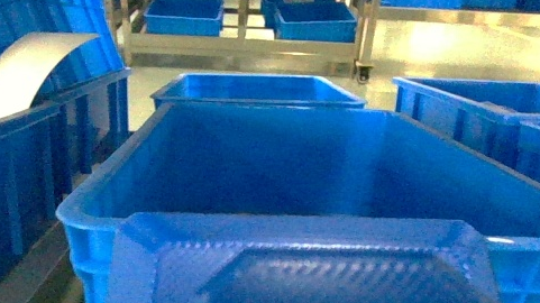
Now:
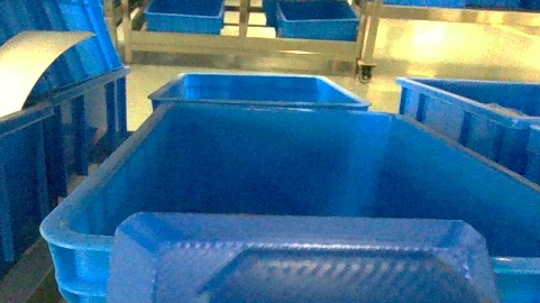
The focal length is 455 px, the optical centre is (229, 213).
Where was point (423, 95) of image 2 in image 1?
[419, 94]
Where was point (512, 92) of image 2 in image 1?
[507, 91]
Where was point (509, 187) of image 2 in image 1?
[496, 178]
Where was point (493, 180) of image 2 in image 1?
[482, 171]
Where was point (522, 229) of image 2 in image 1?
[509, 217]
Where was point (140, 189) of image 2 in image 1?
[145, 182]
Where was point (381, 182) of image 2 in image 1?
[377, 177]
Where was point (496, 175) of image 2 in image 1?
[485, 167]
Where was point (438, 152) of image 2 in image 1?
[431, 146]
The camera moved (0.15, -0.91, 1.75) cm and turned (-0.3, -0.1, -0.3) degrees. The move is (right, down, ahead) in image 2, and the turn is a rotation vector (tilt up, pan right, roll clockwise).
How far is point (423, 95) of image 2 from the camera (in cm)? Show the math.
Match in image 1: (419, 94)
Lens distortion: small
With the camera's turn undone = (419, 94) rotated by (0.3, 0.1, 0.3) degrees = (421, 92)
Disparity in y = 92 - 95 = -3 px, too small to triangulate
Depth ≈ 86.8 cm
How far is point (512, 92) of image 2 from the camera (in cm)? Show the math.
Match in image 1: (507, 91)
Lens distortion: small
With the camera's turn undone = (507, 91) rotated by (0.3, 0.1, 0.3) degrees = (509, 90)
Disparity in x = 509 - 512 = -3 px, too small to triangulate
Depth ≈ 100.4 cm
